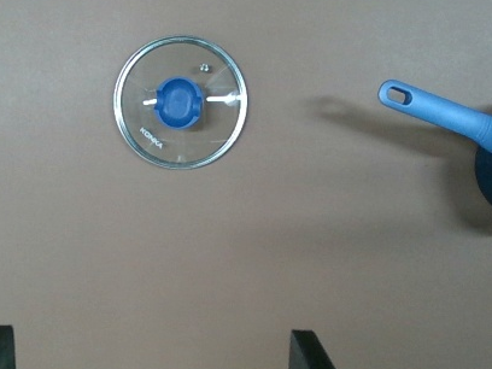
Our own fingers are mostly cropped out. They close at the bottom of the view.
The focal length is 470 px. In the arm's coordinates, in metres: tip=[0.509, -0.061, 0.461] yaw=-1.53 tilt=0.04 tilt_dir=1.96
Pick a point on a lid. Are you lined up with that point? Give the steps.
Lid: at (181, 101)
Where the gripper would land: (187, 191)
Offset right in the image ≈ -0.004 m
Offset up in the image ≈ 0.114 m
Image right, in the arm's axes = (cos(yaw), sin(yaw)) = (cos(-1.53), sin(-1.53)) = (0.041, -0.999)
Image up, in the arm's axes = (-sin(yaw), cos(yaw)) = (0.999, 0.041)
Move = offset right × image right + offset up × image up = -0.004 × (0.041, -0.999) + 0.114 × (0.999, 0.041) = (0.114, 0.009) m
Target = tip + move = (0.509, -0.061) + (0.114, 0.009) = (0.623, -0.052) m
Distance to move = √(0.114² + 0.009²) = 0.114 m
Lined up (within 0.02 m)? 0.114 ≥ 0.02, so no
